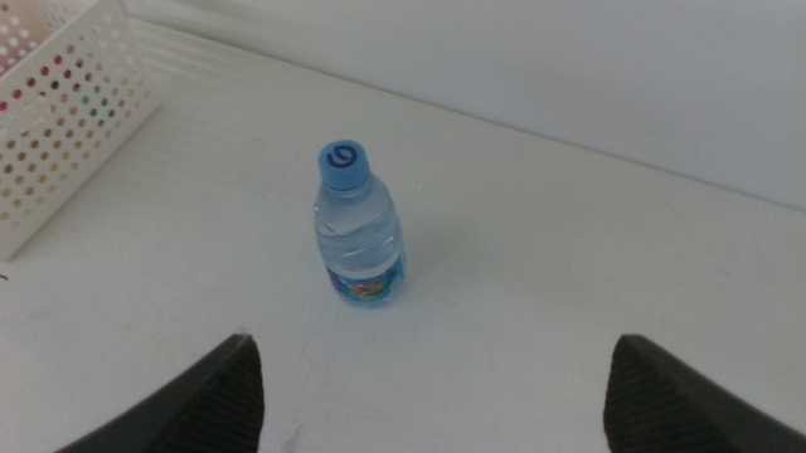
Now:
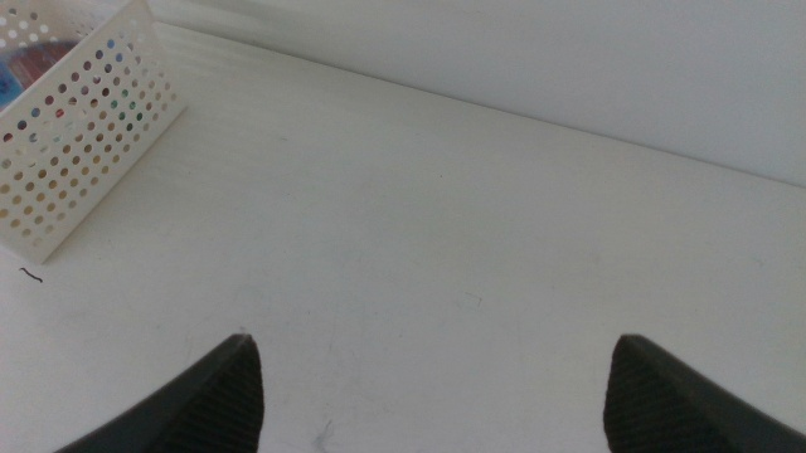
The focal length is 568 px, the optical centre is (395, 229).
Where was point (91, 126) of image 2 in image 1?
[61, 120]
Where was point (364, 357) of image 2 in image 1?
[337, 361]
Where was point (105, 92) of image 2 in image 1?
[76, 87]
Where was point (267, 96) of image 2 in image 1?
[244, 96]
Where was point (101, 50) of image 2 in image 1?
[73, 45]
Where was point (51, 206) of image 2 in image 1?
[17, 202]
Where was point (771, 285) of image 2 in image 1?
[737, 293]
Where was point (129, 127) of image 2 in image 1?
[100, 124]
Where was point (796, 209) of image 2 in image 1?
[762, 220]
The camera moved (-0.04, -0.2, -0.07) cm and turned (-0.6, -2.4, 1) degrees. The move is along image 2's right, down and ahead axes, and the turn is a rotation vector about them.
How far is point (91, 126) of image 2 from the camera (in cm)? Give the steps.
Same point in image 1: (61, 120)
Lens distortion: small
Corrected for the turn = (61, 120) rotated by (0.6, 2.4, -1) degrees = (90, 122)
Disparity in y = 122 - 126 = -4 px, too small to triangulate
Depth ≈ 53.3 cm
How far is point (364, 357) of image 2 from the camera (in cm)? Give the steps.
Same point in image 1: (337, 361)
Lens distortion: small
Corrected for the turn = (337, 361) rotated by (0.6, 2.4, -1) degrees = (363, 355)
Disparity in y = 355 - 357 = -2 px, too small to triangulate
Depth ≈ 45.6 cm
